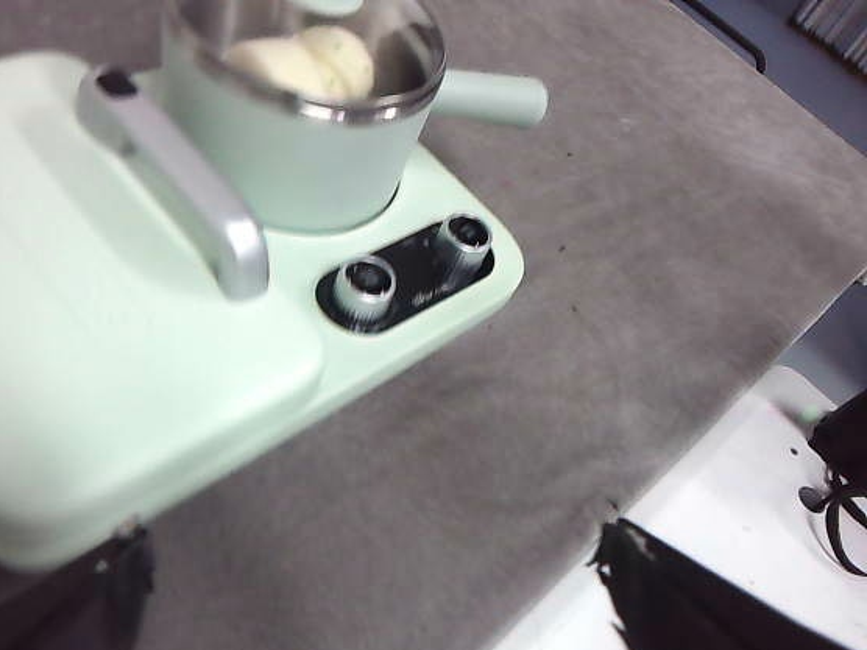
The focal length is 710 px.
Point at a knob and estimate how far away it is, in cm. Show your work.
Position in the image: (365, 281)
Edges: (364, 256), (364, 323)
Apparent span = 323 − 256 = 67 px
True span ≈ 3.7 cm
Depth = focal length × true span ÷ apparent span = 710 × 3.7 ÷ 67 = 39.2 cm
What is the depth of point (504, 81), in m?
0.45
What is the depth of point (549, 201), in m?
0.60
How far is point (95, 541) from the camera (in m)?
0.30
